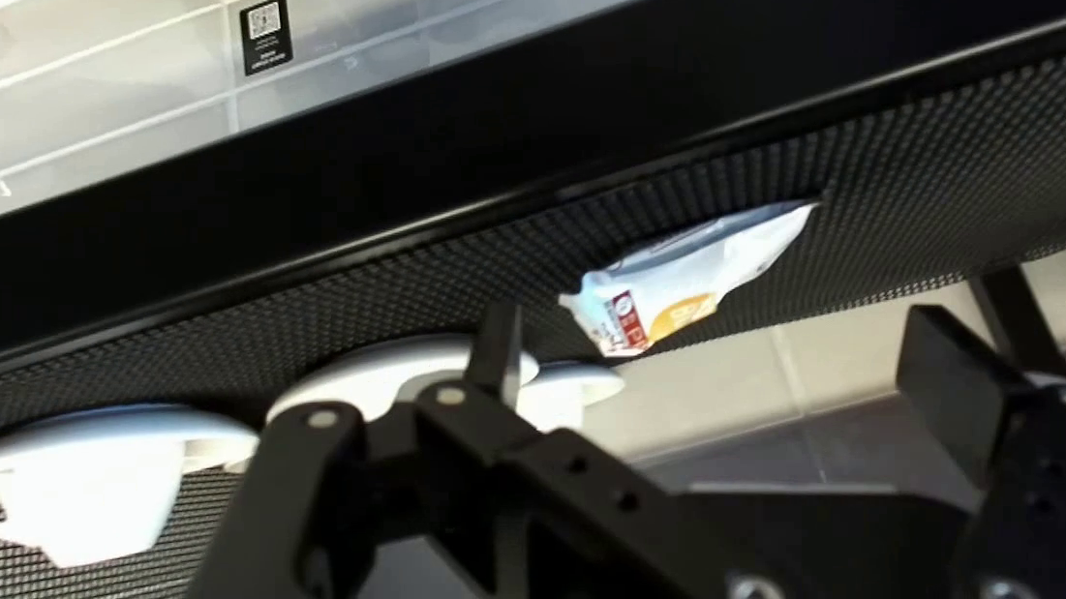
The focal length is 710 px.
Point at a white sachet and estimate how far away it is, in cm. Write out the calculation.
Position in the image: (700, 276)
Endpoints: (580, 327), (802, 230)
Span in the image = sqrt((802 - 580)**2 + (327 - 230)**2) = 242 px
True span ~ 8.1 cm
Distance from the camera = focal length * true span / span in the image = 710 * 8.1 / 242 = 23.8 cm
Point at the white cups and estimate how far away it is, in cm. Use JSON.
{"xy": [108, 501], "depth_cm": 28.3}
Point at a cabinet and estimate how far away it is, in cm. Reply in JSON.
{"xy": [532, 110], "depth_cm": 19.5}
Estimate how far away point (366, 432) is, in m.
0.110
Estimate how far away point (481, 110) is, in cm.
19.8
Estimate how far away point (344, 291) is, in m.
0.222
